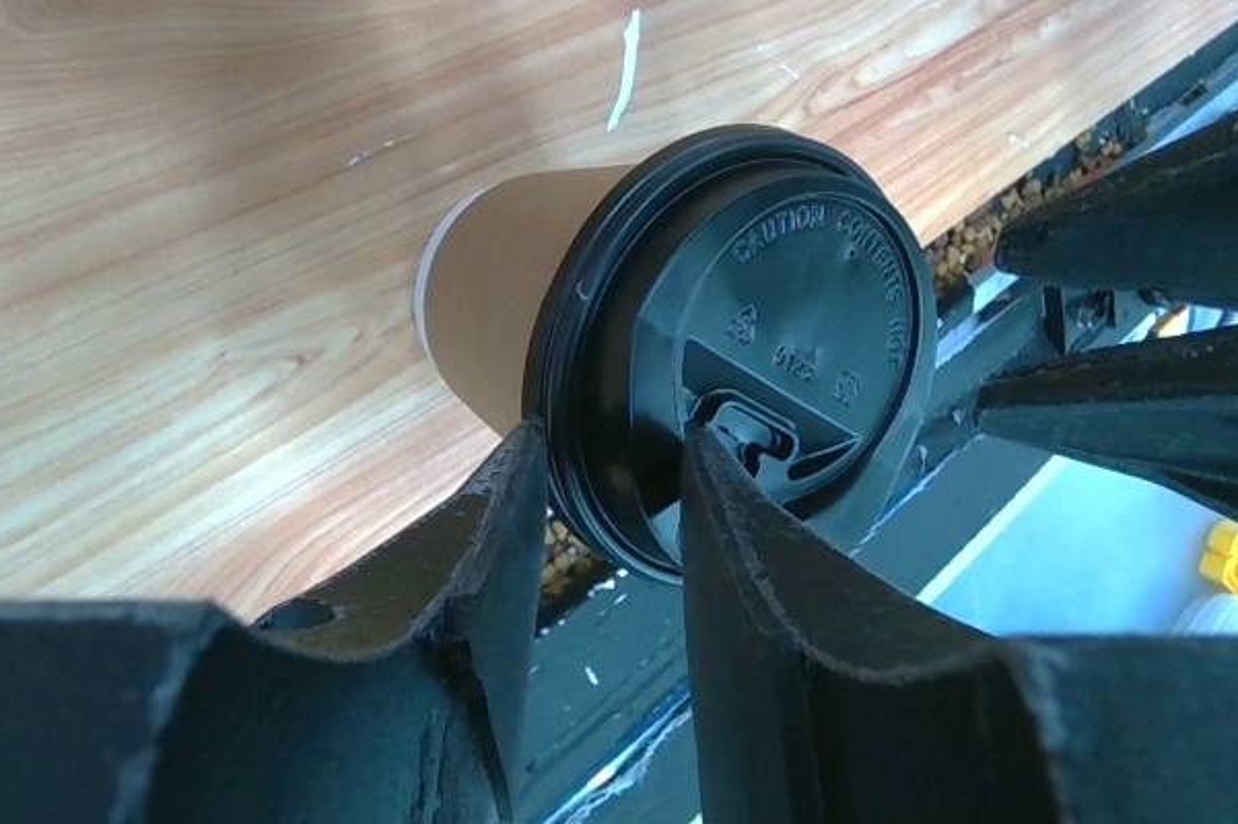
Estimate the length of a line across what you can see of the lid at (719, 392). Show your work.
Actual size ≈ 8.5 cm
Edges: (647, 574), (818, 145)
Size in pixels = √((818 - 647)² + (574 - 145)²) = 462 px
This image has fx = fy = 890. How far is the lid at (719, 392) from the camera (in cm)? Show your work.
Distance = focal length · actual size / size in pixels = 890 · 8.5 / 462 = 16.4 cm
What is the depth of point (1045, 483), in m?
0.451
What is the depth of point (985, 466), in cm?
40.6
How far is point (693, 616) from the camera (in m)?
0.118
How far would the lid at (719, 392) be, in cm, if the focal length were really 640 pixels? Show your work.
Distance = focal length · actual size / size in pixels = 640 · 8.5 / 462 = 11.8 cm
